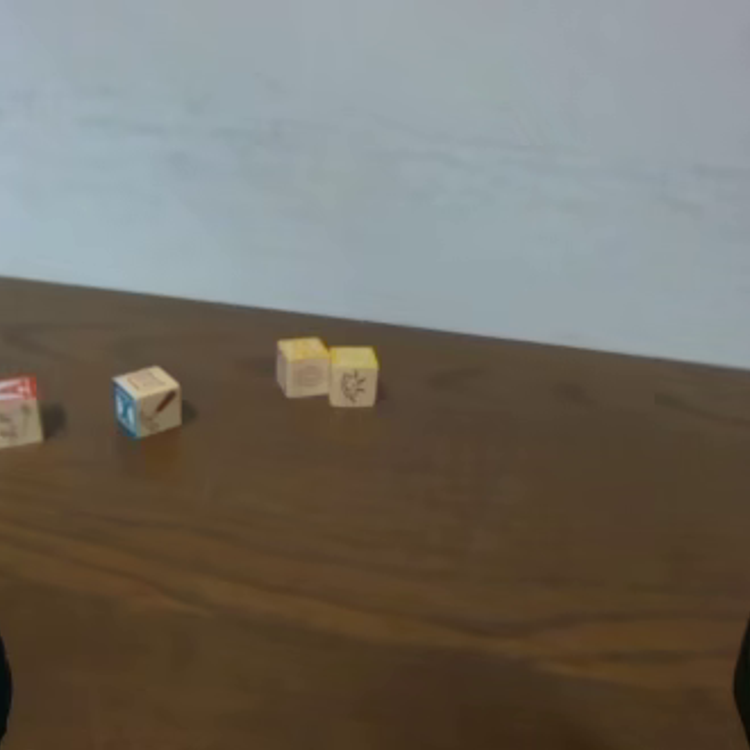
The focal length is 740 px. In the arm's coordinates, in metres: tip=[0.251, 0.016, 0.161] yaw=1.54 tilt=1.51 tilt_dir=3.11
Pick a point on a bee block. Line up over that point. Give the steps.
Bee block: pixel (7, 396)
Going straight down, the gripper lands: below the picture
Gap right in the picture ≈ -0.192 m
Gap up in the picture ≈ 0.298 m
Picture right, in the arm's axes = (cos(yaw), sin(yaw)) = (cos(1.54), sin(1.54)) = (0.031, 1.000)
Picture up, in the arm's axes = (-sin(yaw), cos(yaw)) = (-1.000, 0.031)
Move = gap right × picture right + gap up × picture up = -0.192 × (0.031, 1.000) + 0.298 × (-1.000, 0.031) = (-0.304, -0.183) m
Goal = tip + move = (0.251, 0.016) + (-0.304, -0.183) = (-0.053, -0.167) m
Length of the move = √((-0.304)² + (-0.183)²) = 0.355 m
Lined up already (within 0.02 m)? 0.355 ≥ 0.02, so no
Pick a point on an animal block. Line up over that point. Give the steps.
Animal block: pixel (148, 389)
Going straight down, the gripper lands: below the picture
Gap right in the picture ≈ -0.117 m
Gap up in the picture ≈ 0.317 m
Picture right, in the arm's axes = (cos(yaw), sin(yaw)) = (cos(1.54), sin(1.54)) = (0.031, 1.000)
Picture up, in the arm's axes = (-sin(yaw), cos(yaw)) = (-1.000, 0.031)
Move = gap right × picture right + gap up × picture up = -0.117 × (0.031, 1.000) + 0.317 × (-1.000, 0.031) = (-0.321, -0.107) m
Goal = tip + move = (0.251, 0.016) + (-0.321, -0.107) = (-0.070, -0.091) m
Length of the move = √((-0.321)² + (-0.107)²) = 0.338 m
Lined up already (within 0.02 m)? 0.338 ≥ 0.02, so no
